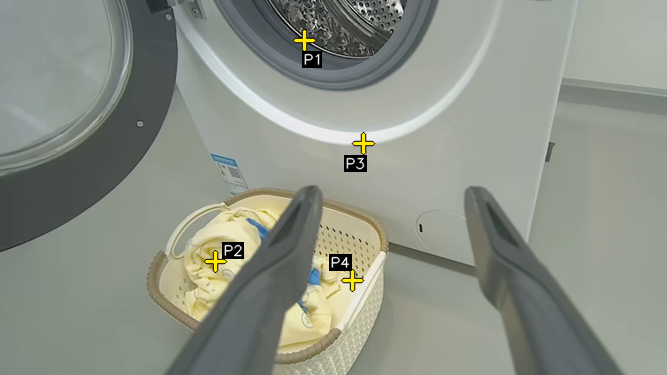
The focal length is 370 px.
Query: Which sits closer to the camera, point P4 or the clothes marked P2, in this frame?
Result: the clothes marked P2
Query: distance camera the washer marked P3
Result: approx. 20.0 in
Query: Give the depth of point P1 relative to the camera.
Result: approx. 22.0 in
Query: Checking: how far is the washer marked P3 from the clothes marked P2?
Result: approx. 10.3 in
